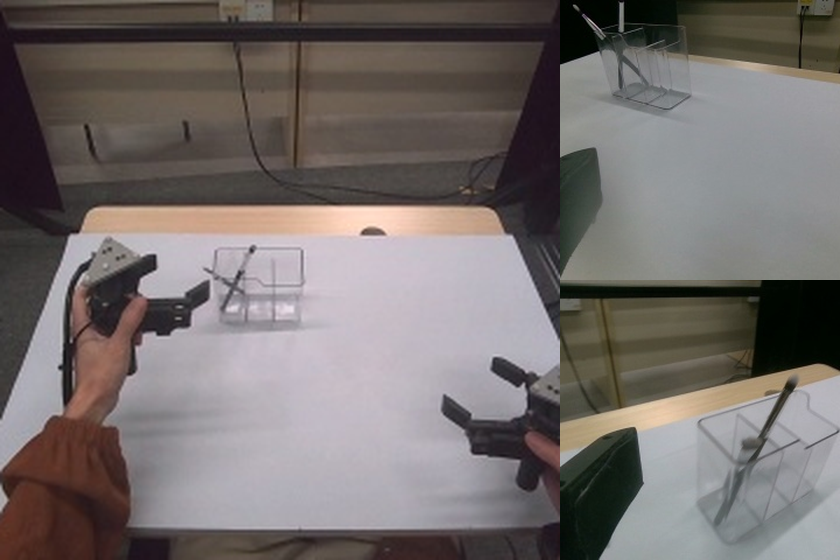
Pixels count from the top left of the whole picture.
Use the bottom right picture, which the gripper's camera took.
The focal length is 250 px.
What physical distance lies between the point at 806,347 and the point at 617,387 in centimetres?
109.4

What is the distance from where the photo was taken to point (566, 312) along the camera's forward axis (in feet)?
3.853

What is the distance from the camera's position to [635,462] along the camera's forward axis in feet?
0.299

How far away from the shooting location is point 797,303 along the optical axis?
129.8cm

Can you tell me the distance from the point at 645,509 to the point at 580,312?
1204mm

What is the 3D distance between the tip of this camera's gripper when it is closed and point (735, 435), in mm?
125

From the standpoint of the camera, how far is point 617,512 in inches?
3.16

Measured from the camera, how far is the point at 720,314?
5.318ft

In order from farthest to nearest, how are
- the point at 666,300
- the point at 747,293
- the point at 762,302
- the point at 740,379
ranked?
the point at 740,379 > the point at 666,300 > the point at 762,302 > the point at 747,293

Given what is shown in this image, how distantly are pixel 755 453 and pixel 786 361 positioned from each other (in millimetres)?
1467

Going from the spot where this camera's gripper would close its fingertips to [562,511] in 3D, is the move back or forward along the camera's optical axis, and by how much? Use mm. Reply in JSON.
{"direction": "back", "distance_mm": 51}

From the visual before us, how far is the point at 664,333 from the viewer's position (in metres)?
1.482

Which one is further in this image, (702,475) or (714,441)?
(702,475)

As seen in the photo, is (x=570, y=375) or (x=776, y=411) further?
(x=570, y=375)

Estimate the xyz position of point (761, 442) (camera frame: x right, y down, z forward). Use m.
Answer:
(0.049, 0.018, 0.196)

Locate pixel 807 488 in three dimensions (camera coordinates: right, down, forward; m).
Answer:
(0.116, 0.074, 0.260)

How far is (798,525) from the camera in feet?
0.784

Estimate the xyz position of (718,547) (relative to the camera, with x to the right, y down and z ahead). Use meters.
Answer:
(0.016, 0.113, 0.222)

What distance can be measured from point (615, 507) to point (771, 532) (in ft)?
0.650

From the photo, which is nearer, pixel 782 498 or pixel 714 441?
pixel 714 441

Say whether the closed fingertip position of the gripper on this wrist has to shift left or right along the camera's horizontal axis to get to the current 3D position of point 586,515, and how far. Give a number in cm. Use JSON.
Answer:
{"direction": "left", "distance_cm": 5.2}

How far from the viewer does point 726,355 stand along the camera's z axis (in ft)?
7.353

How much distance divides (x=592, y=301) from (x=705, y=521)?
1253 millimetres

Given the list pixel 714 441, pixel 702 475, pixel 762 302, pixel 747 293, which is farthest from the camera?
pixel 762 302

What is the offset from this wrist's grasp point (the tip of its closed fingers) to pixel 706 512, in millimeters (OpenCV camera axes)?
(-18, 80, 129)

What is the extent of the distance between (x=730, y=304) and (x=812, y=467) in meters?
1.602

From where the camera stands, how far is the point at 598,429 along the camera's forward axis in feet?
1.286
